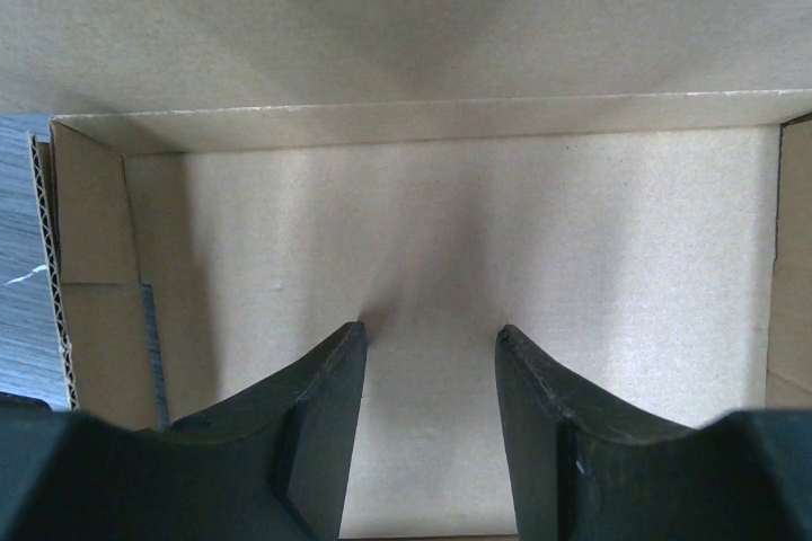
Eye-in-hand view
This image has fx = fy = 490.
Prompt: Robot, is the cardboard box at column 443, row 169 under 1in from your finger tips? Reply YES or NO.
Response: NO.

